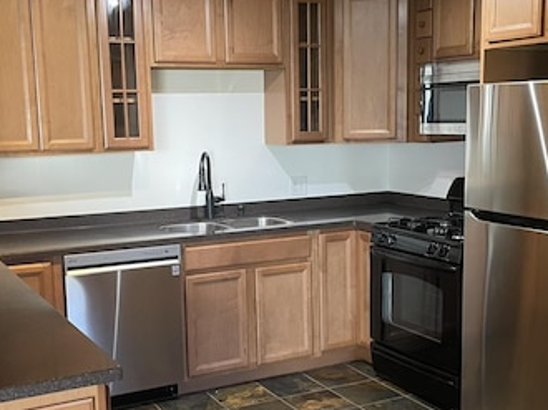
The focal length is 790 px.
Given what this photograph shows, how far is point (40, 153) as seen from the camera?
13.5ft

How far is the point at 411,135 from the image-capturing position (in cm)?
468

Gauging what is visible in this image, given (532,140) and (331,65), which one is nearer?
(532,140)

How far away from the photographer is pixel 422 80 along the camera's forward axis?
456 centimetres

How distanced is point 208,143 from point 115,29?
913 millimetres

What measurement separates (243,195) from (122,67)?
114 cm

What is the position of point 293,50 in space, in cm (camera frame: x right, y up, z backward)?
(11, 91, -470)

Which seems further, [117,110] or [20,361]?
[117,110]

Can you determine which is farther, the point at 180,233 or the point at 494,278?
the point at 180,233

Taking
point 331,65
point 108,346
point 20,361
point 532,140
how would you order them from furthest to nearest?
point 331,65
point 108,346
point 532,140
point 20,361

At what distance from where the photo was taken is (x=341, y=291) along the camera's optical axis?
183 inches

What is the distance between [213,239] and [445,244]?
48.5 inches

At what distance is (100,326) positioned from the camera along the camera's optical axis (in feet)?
13.1

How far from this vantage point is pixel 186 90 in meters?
4.72

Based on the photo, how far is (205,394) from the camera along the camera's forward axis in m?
4.33

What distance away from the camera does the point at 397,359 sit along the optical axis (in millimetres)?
4323

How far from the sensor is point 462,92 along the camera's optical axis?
4.26m

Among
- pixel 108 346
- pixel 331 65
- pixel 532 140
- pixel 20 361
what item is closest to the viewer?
pixel 20 361

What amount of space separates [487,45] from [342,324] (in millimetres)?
1947

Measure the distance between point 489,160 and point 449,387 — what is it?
4.15ft

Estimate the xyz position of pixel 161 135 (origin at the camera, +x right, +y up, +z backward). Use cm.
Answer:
(-66, 41, -468)

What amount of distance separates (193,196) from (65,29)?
1.24 meters

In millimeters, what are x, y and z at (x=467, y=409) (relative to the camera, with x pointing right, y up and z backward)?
(887, -936, -3557)
